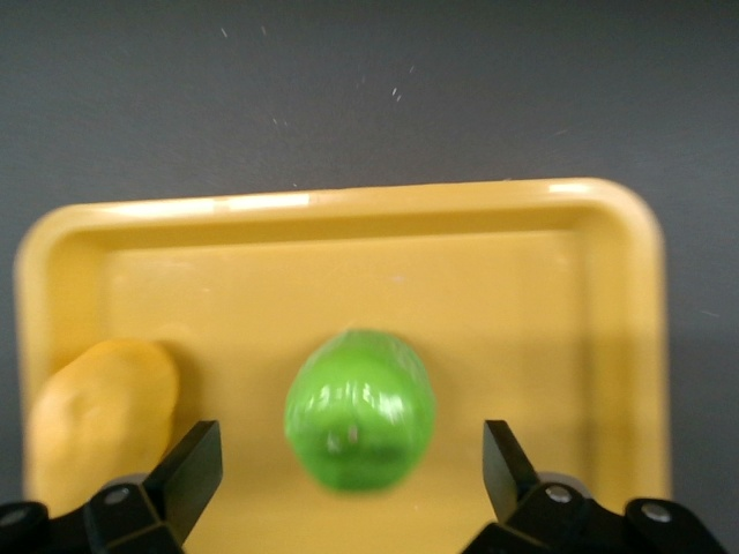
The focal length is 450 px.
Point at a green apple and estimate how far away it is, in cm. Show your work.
Location: (360, 410)
Edge pixels: (308, 359), (415, 466)
Apparent span = sqrt((415 - 308)^2 + (466 - 359)^2) = 151 px
Actual span: about 7.0 cm
Depth = focal length * actual span / apparent span = 450 * 7.0 / 151 = 20.9 cm
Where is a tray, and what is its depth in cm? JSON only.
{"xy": [346, 242], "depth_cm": 25.8}
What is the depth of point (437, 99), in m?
0.255
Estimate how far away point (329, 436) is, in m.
0.191
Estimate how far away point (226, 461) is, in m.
0.265
